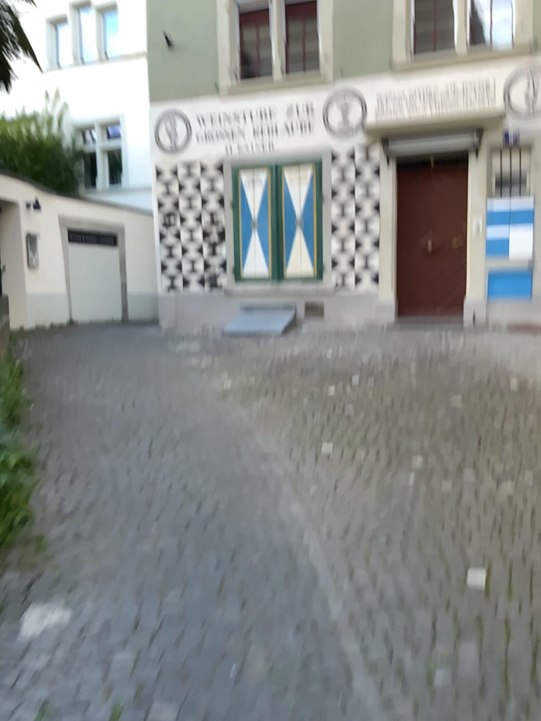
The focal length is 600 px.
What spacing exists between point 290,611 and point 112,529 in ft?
3.22

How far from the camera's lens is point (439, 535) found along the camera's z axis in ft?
8.84

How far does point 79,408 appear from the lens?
478 cm

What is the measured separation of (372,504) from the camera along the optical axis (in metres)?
3.06

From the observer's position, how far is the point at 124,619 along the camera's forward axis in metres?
2.09

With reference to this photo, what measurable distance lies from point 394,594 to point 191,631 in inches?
30.7

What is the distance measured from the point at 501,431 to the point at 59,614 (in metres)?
3.01

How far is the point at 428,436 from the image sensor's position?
3994 millimetres

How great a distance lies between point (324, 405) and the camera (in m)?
4.91

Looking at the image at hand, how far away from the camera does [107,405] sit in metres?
4.91

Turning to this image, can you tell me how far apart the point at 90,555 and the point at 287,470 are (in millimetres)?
1370

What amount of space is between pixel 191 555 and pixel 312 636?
2.33 ft

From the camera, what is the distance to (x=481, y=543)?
2.60m

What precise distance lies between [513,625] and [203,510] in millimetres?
1511

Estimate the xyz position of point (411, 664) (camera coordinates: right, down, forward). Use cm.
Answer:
(45, 99, 191)

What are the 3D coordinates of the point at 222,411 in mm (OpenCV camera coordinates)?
(-378, 474, 4848)

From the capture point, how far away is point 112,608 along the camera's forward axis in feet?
7.05

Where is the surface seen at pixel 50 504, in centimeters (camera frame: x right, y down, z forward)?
(-108, 75, 296)
